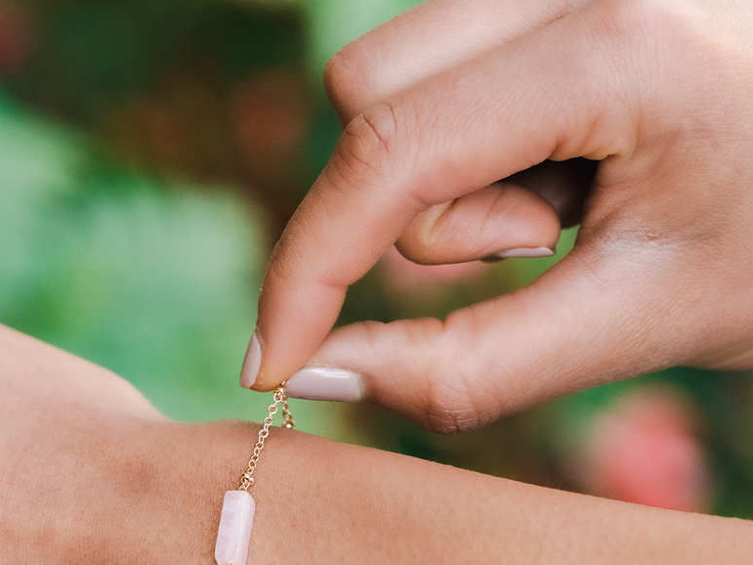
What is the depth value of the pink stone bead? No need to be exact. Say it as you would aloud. twenty-nine centimetres
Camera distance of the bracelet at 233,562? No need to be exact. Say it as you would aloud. twenty-nine centimetres
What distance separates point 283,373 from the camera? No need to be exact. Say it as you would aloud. thirty centimetres
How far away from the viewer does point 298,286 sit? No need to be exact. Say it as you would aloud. twenty-nine centimetres
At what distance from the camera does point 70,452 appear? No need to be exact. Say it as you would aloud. thirty-one centimetres
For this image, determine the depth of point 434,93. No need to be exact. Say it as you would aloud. twenty-eight centimetres
